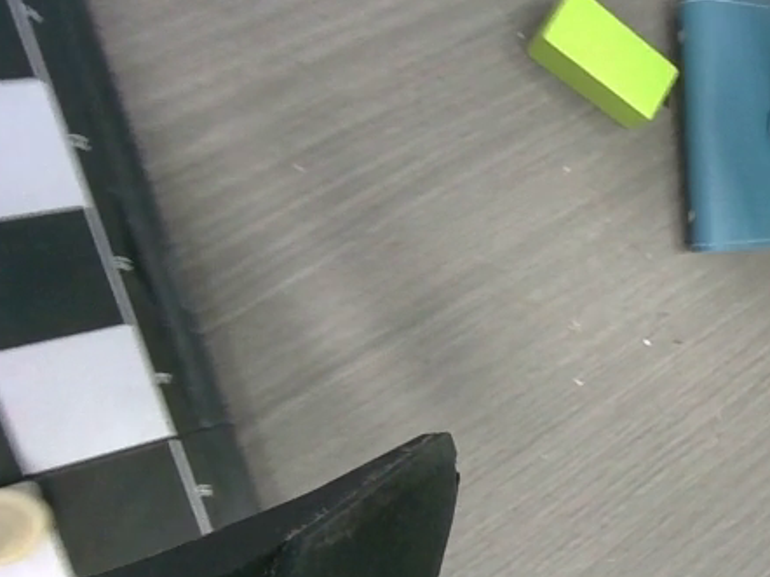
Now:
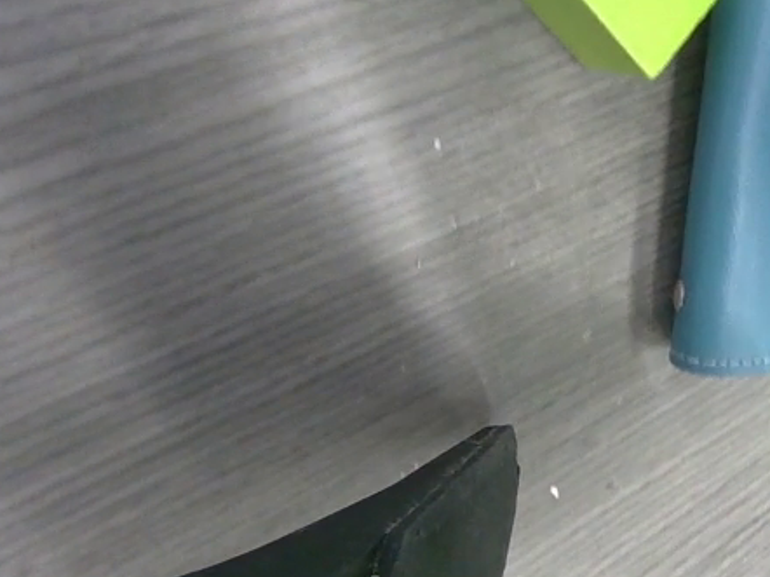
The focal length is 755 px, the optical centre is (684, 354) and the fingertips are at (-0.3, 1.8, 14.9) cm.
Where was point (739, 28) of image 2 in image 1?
[695, 87]
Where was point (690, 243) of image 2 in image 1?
[691, 190]
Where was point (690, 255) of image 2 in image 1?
[692, 196]
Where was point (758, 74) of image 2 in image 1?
[705, 111]
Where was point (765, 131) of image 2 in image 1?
[717, 130]
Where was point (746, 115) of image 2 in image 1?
[706, 126]
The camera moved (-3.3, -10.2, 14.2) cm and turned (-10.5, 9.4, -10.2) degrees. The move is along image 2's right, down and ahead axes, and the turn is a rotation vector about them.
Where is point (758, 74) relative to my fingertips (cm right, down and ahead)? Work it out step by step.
In image 1: (705, 111)
Lens distortion: small
Corrected for the turn = (705, 111) rotated by (10.5, -9.4, 10.2) degrees = (637, -57)
Shift in y = -57 − 74 = -131 px
Pixels from centre = -57 − 354 = -411 px
Depth = (focal length × move down − pixels from centre × move ahead) ÷ shift = (755 × (-10.2) − (-411) × 14.2) ÷ (-131) = (-7701 − (-5836.2)) ÷ (-131) = -1864.8 ÷ (-131) = 14.2 cm
Right of the camera = (x − centre x) × depth ÷ focal length = (758 − 684) × 14.2 ÷ 755 = 1.4 cm
Down from the camera = (y − centre y) × depth ÷ focal length = (74 − 354) × 14.2 ÷ 755 = -5.3 cm
Offset = (right, down, depth) − fingertips = (1.4, -5.3, 14.2) − (-0.3, 1.8, 14.9) = (1.7, -7.1, -0.7) cm
Between the fingers? no
